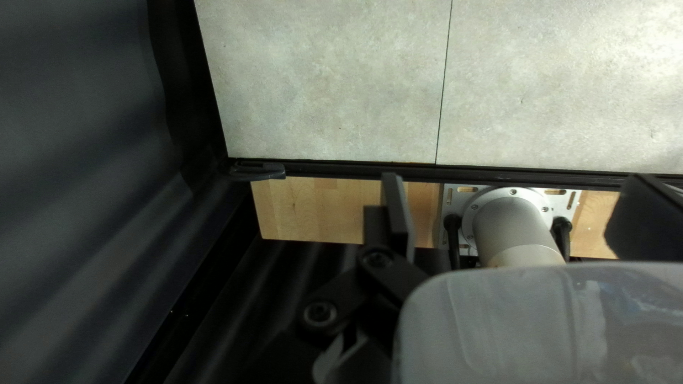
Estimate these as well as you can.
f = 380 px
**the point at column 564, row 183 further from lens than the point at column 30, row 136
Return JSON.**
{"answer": true}

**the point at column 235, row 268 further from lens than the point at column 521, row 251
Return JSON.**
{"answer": true}

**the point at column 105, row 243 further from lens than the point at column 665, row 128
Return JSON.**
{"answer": true}

